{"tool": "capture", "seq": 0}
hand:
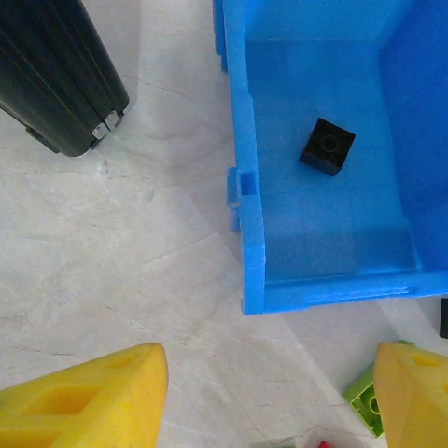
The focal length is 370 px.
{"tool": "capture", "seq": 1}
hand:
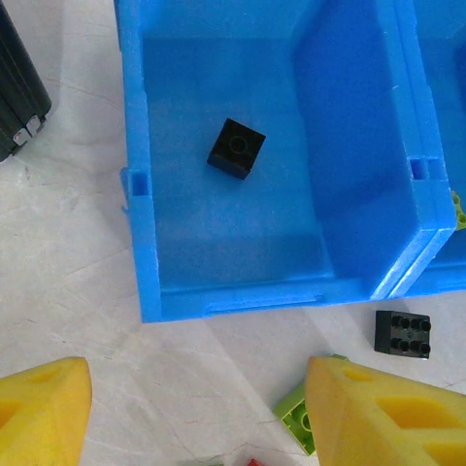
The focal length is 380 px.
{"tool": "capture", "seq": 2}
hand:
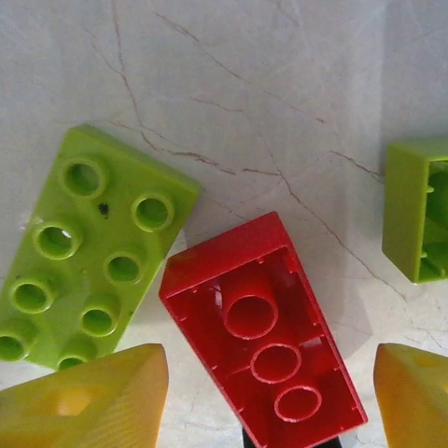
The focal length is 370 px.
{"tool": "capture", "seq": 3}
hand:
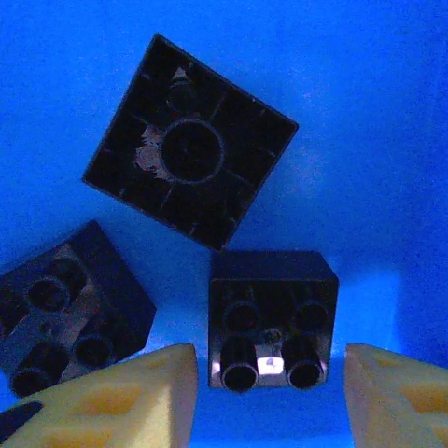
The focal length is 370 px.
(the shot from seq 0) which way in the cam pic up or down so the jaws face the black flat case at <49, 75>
Up, in its own frame.

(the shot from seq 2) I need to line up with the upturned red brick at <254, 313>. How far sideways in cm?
Estimate: 0.4 cm to the left.

